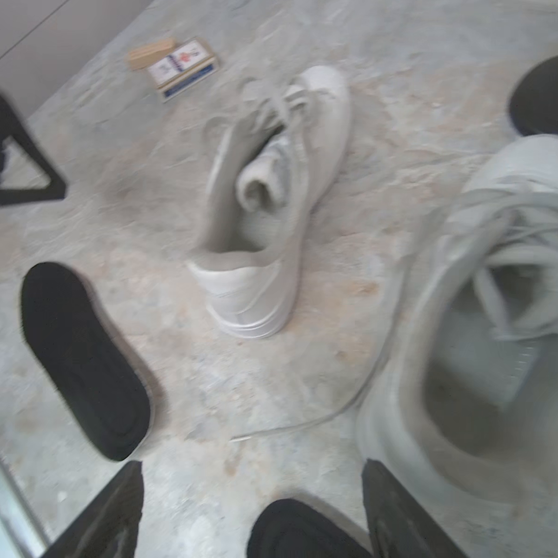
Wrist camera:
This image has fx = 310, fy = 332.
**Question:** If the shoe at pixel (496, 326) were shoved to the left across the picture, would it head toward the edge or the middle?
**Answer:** the middle

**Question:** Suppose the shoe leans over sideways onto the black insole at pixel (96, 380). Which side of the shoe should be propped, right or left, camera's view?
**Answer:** left

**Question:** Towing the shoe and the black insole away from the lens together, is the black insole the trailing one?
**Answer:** no

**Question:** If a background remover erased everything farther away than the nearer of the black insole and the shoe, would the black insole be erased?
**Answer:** yes

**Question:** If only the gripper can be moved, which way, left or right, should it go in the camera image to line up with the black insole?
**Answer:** left

